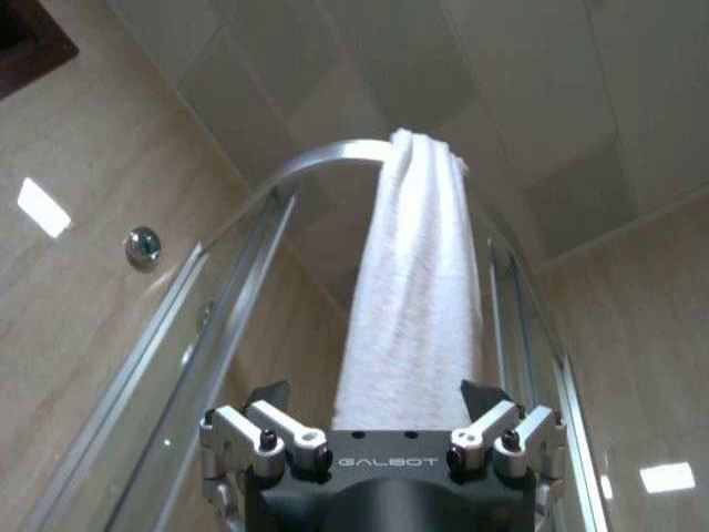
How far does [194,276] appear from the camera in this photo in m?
1.114

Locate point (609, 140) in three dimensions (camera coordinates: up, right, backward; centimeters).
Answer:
(30.5, 79.1, -112.5)

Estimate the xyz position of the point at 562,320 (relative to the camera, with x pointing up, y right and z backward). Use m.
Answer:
(-0.132, 0.708, -1.244)

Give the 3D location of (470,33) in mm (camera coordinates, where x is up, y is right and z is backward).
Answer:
(512, 324, -1038)

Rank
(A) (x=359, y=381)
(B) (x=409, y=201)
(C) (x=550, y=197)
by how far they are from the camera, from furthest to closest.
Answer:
(C) (x=550, y=197) → (B) (x=409, y=201) → (A) (x=359, y=381)

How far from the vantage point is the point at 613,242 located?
1.274 m

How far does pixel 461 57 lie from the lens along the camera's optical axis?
42.32 inches

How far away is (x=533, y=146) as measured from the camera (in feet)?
3.854

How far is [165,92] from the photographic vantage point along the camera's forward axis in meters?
1.256

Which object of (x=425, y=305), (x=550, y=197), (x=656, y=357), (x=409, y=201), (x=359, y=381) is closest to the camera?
(x=359, y=381)

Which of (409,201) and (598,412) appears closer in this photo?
(409,201)

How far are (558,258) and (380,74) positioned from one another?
0.848m

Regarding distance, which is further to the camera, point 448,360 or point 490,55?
point 490,55

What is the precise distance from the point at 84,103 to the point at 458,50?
3.580 ft

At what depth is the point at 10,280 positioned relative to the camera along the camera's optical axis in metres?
0.798

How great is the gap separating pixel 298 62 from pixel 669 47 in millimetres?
1058

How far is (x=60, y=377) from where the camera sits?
81.7cm

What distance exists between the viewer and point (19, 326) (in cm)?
78.7

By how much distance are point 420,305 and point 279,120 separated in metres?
0.961

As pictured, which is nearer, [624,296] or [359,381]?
[359,381]

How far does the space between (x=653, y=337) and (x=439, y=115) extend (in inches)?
31.68

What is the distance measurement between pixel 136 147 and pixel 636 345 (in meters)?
1.581

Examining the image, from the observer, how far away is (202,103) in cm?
129.4
